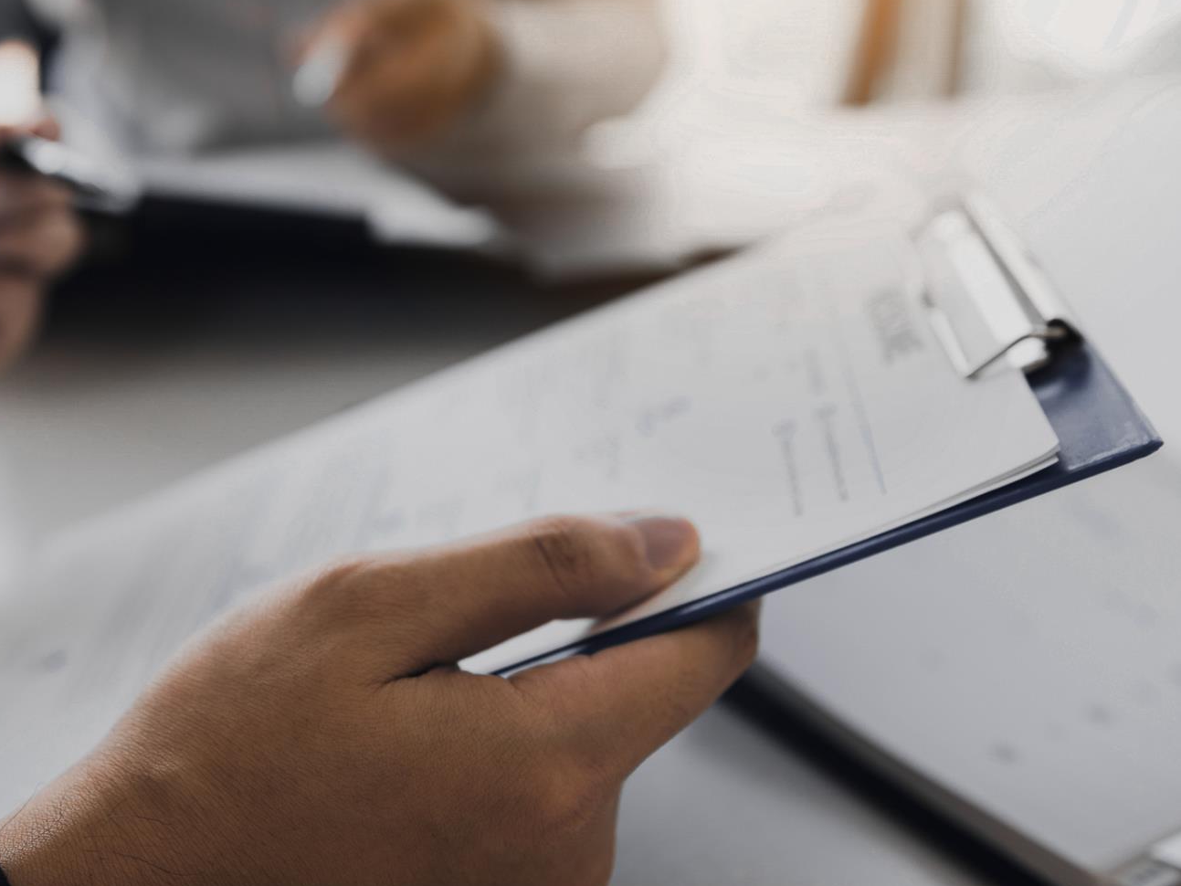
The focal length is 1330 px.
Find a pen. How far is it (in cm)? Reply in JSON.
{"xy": [77, 176], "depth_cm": 46.2}
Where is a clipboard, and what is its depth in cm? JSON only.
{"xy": [979, 344], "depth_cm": 24.7}
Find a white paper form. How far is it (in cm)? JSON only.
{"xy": [489, 449], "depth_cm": 32.8}
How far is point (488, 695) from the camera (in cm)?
23.7
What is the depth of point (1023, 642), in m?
0.296
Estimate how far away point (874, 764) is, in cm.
28.0
